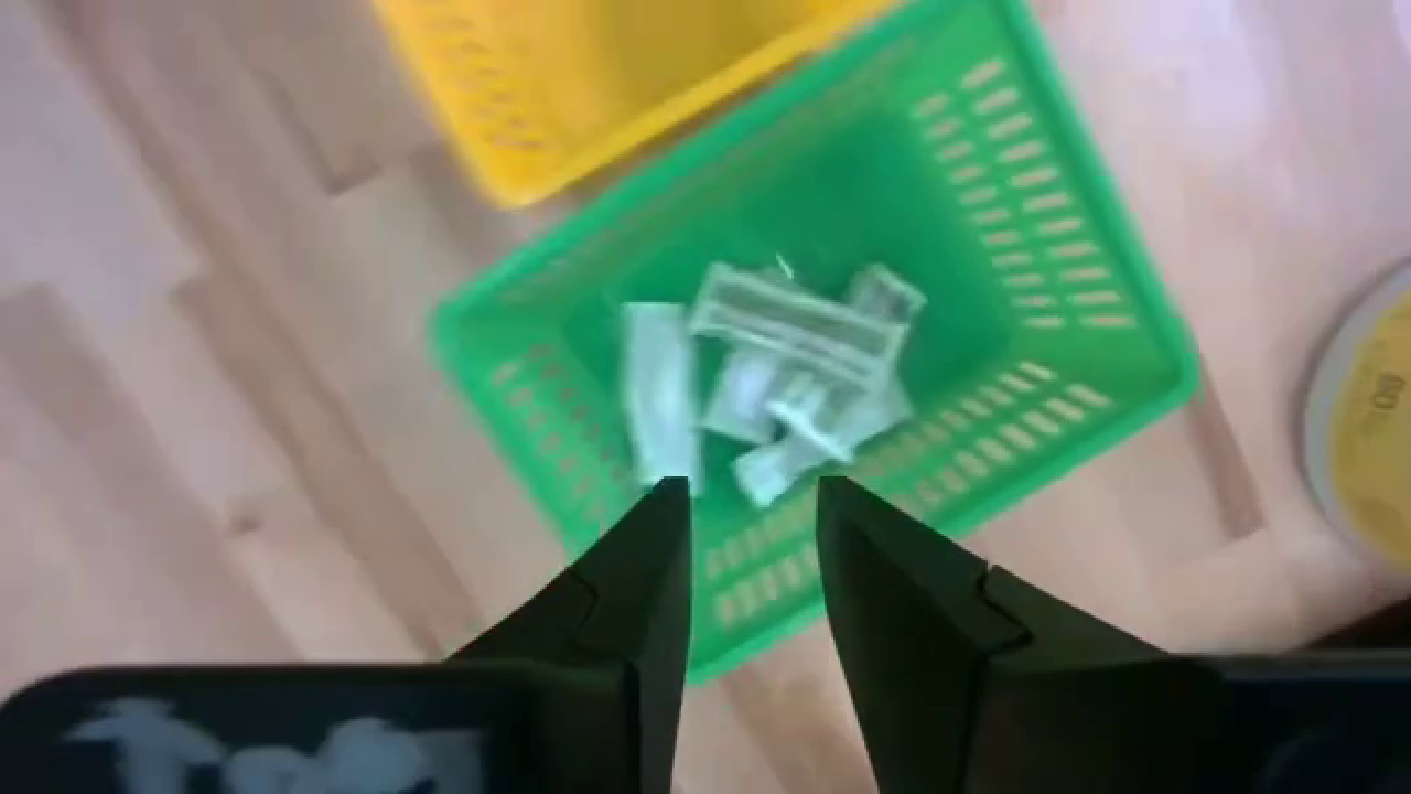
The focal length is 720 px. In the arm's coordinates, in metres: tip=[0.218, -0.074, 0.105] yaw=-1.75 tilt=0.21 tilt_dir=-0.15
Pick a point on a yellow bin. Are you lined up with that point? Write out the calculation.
Yellow bin: at (561, 78)
Going straight down, the gripper lands at: (739, 398)
Offset right in the image ≈ -0.052 m
Offset up in the image ≈ 0.093 m
Image right, in the arm's axes = (cos(yaw), sin(yaw)) = (cos(-1.75), sin(-1.75)) = (-0.178, -0.984)
Image up, in the arm's axes = (-sin(yaw), cos(yaw)) = (0.984, -0.178)
Move = offset right × image right + offset up × image up = -0.052 × (-0.178, -0.984) + 0.093 × (0.984, -0.178) = (0.101, 0.035) m
Target = tip + move = (0.218, -0.074) + (0.101, 0.035) = (0.319, -0.039) m
Length of the move = √(0.101² + 0.035²) = 0.107 m
Lined up (within 0.02 m)? 0.107 ≥ 0.02, so no
